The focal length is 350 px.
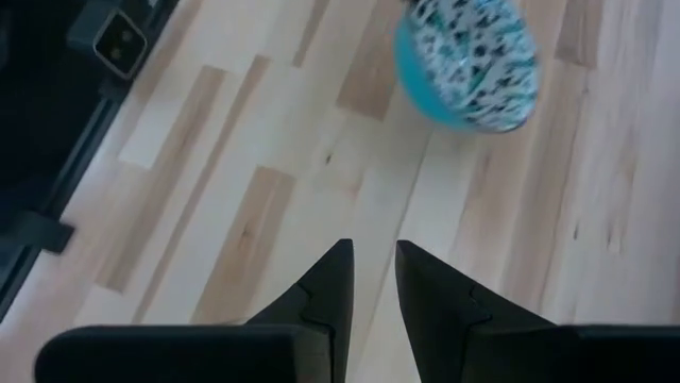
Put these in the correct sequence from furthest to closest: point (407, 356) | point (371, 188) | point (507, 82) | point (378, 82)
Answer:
point (378, 82)
point (371, 188)
point (407, 356)
point (507, 82)

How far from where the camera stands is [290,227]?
0.933 feet

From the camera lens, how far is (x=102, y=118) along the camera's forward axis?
0.309 meters

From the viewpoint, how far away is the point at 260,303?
270 mm

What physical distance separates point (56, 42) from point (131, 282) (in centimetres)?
24.7

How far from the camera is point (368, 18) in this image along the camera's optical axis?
0.332m

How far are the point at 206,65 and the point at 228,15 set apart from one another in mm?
58

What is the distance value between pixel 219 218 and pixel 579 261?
0.296 metres

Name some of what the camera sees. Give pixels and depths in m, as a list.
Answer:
- carried bowl (468, 59): 0.238 m

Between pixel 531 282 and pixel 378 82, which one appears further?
pixel 378 82

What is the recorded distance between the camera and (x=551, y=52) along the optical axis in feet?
1.054

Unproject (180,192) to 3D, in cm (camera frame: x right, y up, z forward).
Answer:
(-13.8, 0.2, 29.2)

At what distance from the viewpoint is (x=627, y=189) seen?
289 mm

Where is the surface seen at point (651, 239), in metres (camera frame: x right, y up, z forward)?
(0.253, -0.037, 0.278)

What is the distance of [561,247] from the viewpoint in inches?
10.95

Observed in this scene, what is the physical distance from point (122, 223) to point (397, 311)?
23.7cm

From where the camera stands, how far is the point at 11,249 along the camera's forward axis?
28.0 cm

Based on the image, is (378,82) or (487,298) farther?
(378,82)
